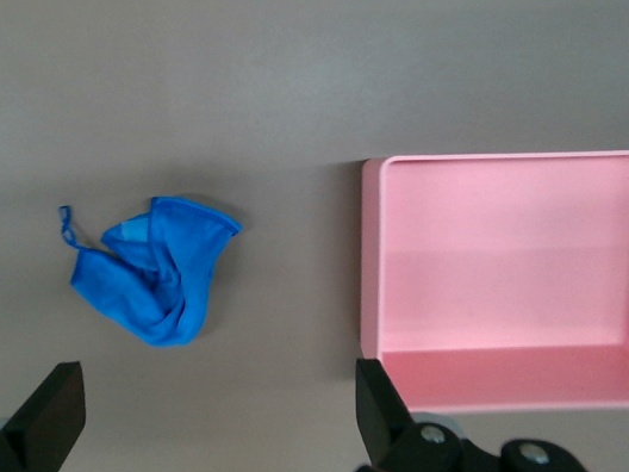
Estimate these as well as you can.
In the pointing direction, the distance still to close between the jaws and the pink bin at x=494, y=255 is 33.6 cm.
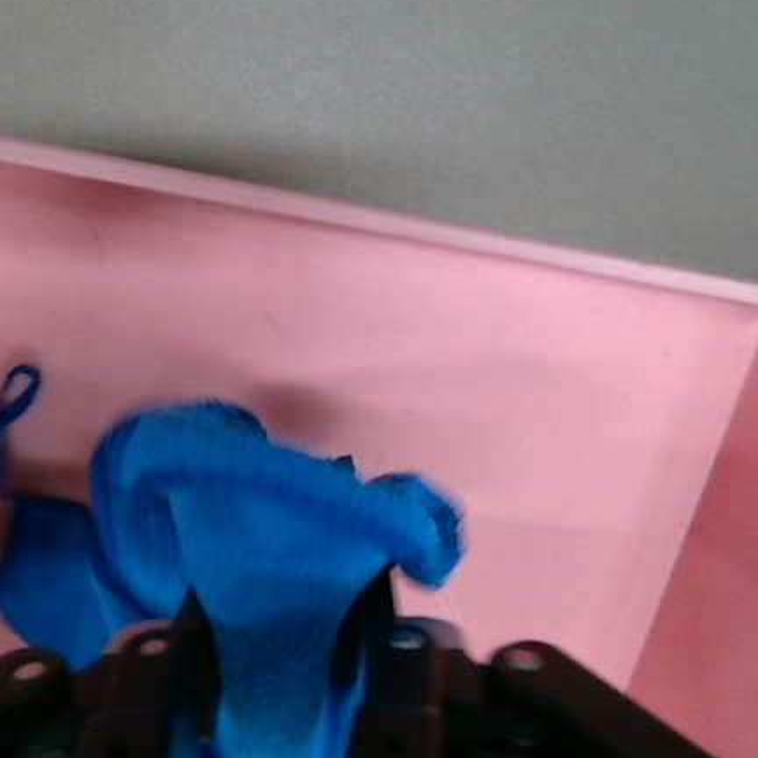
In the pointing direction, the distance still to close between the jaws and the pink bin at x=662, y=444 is 10.0 cm.
